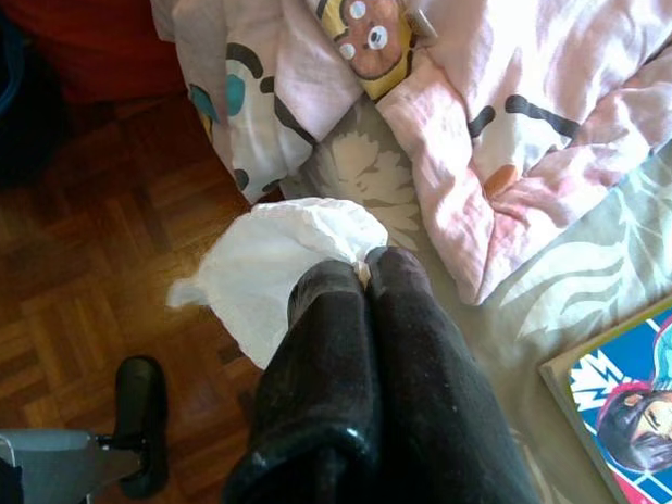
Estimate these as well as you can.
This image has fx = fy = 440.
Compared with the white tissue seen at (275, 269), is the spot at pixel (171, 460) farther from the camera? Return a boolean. true
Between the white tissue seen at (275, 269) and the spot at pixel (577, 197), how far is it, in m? 0.215 m
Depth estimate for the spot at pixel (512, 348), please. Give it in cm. 27.3 cm
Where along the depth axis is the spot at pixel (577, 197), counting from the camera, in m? 0.259 m
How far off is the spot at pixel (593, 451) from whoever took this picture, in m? 0.254 m
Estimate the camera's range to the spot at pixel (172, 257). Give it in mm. 701 mm
